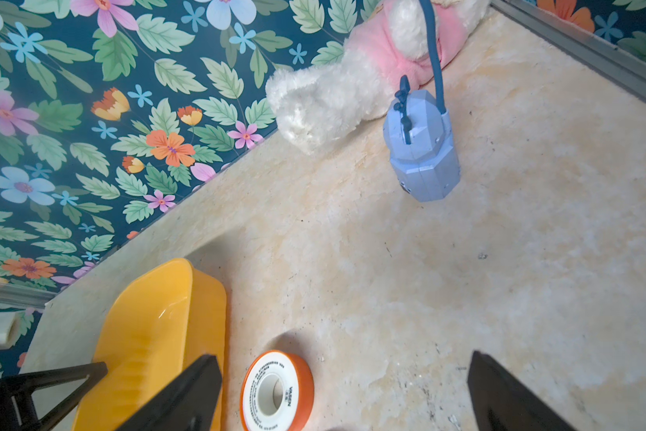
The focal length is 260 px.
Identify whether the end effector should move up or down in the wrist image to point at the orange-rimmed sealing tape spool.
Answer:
Down
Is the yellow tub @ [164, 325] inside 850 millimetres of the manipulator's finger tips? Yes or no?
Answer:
Yes
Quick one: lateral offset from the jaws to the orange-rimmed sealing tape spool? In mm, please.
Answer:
72 millimetres left
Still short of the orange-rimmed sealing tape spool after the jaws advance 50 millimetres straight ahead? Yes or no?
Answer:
Yes
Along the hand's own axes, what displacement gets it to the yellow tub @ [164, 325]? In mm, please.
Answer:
254 millimetres left; 214 millimetres down; 216 millimetres forward
